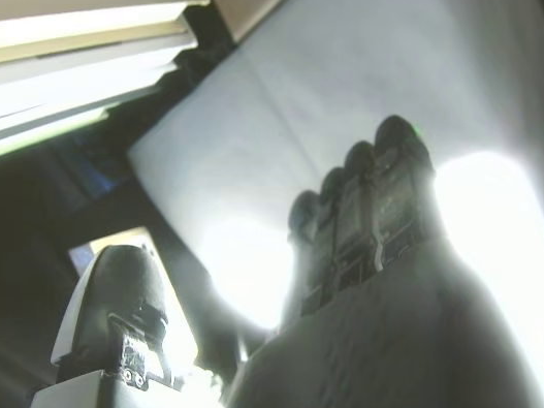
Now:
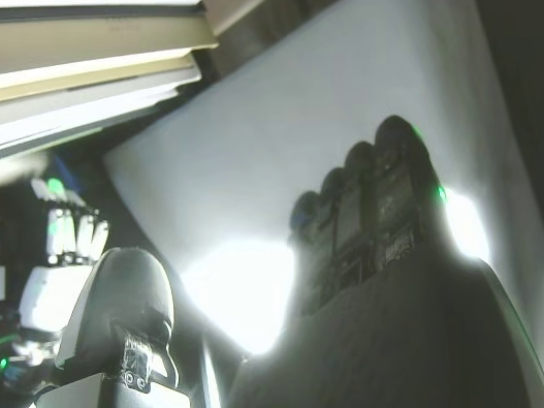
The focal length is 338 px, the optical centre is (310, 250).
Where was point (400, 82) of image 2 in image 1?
[424, 30]
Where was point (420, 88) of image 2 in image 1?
[449, 34]
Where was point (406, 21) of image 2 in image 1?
out of view
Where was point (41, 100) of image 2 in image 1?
[7, 69]
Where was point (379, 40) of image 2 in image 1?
out of view
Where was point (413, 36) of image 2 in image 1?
out of view
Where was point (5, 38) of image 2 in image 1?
out of view
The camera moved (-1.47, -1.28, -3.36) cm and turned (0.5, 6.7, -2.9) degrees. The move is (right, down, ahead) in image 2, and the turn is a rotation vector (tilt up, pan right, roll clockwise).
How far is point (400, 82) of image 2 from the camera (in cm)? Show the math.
Same point in image 1: (424, 30)
Lens distortion: small
Corrected for the turn = (424, 30) rotated by (-0.5, -6.7, 2.9) degrees = (391, 46)
Disparity in y = 46 - 82 = -36 px
Pixels from centre = 46 - 250 = -204 px
Depth = (focal length * move down - pixels from centre * move ahead) / disparity = (338 * (-1.28) - (-204) * (-3.36)) / (-36) = (-432.64 - 685.44) / (-36) = -1118.08 / (-36) = 31.1 cm
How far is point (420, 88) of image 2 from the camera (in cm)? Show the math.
Same point in image 1: (449, 34)
Lens distortion: small
Corrected for the turn = (449, 34) rotated by (-0.5, -6.7, 2.9) degrees = (414, 53)
Disparity in y = 53 - 88 = -35 px
Pixels from centre = 53 - 250 = -197 px
Depth = (focal length * move down - pixels from centre * move ahead) / disparity = (338 * (-1.28) - (-197) * (-3.36)) / (-35) = (-432.64 - 661.92) / (-35) = -1094.56 / (-35) = 31.3 cm
